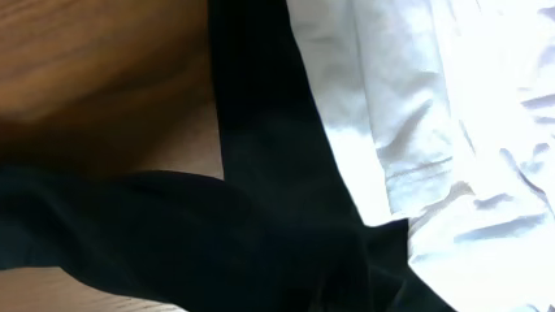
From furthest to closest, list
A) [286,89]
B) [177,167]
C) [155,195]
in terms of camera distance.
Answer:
[177,167] → [286,89] → [155,195]

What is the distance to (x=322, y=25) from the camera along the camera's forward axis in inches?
9.22

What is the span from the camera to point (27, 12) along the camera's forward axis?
26.3 centimetres

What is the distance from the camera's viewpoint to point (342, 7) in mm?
231

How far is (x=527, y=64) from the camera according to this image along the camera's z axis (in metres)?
0.246

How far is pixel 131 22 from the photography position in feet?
0.861

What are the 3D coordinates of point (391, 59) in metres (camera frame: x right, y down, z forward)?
(0.060, -0.051, 0.234)

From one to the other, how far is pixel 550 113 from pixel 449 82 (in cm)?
5.8

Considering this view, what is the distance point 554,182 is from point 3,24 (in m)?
0.351

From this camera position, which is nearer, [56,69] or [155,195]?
[155,195]

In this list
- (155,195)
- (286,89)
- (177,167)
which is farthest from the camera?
(177,167)

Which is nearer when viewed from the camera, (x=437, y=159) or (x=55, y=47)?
(x=437, y=159)

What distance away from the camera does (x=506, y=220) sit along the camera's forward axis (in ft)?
0.844

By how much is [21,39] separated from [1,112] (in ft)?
0.166

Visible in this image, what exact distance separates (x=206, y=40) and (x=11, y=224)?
174mm

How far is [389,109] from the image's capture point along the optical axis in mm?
237

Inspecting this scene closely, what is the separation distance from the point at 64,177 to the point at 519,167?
0.900 ft

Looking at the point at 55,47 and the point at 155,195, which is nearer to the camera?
the point at 155,195

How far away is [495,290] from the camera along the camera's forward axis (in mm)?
266

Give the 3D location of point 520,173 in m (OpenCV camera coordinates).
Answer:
(0.142, 0.011, 0.258)

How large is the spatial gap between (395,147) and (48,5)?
0.754 feet

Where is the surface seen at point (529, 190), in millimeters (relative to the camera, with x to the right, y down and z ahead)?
(146, 21, 257)

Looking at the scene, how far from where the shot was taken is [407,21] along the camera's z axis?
234 mm
